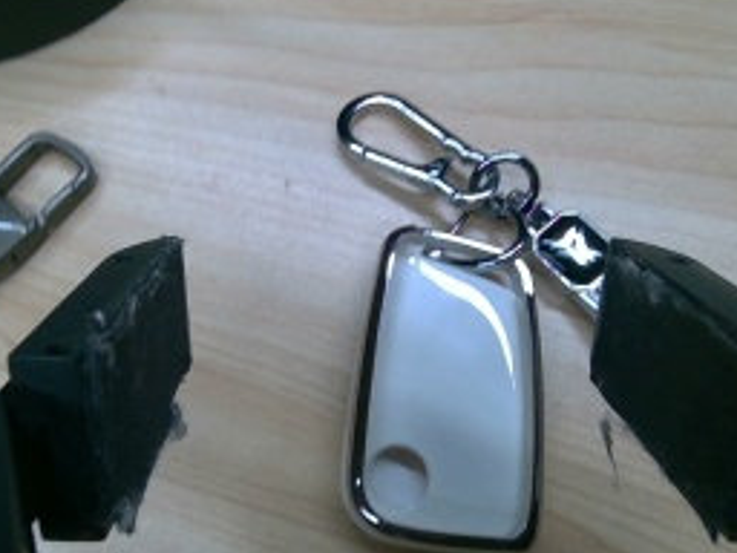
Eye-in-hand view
- camera-nearest of pixel column 456, row 93 and the white key fob seen at column 450, row 390: The white key fob seen at column 450, row 390.
